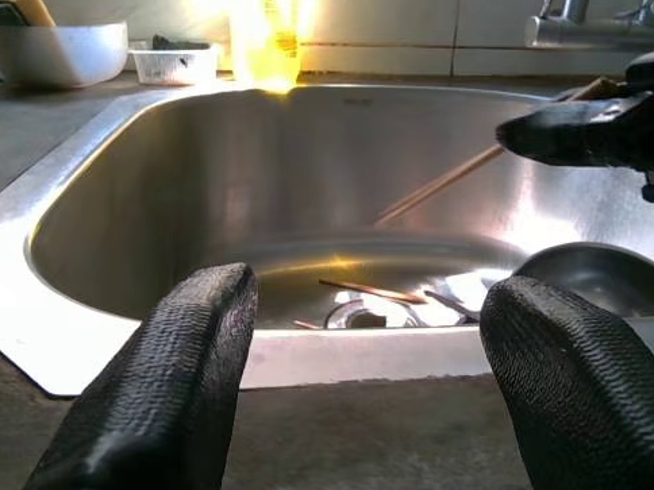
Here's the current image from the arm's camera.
proximity winner pixel <35, 83> vs the loose chopstick at <360, 289>: Pixel <35, 83>
sensor-to-pixel <600, 124> distance: 0.20 m
less depth (the sticks at <438, 185> vs pixel <297, 477>): Pixel <297, 477>
depth at pixel <397, 355>: 0.15 m
3D dist the sticks at <438, 185> to the loose chopstick at <360, 289>: 0.15 m
pixel <92, 31> vs pixel <31, 408> nearer: Pixel <31, 408>
